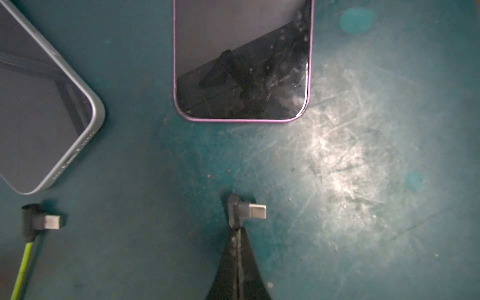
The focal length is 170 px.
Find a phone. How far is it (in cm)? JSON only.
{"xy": [242, 44], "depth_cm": 8.6}
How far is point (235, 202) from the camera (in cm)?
8.7
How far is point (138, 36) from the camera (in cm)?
9.3
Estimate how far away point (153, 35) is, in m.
0.092
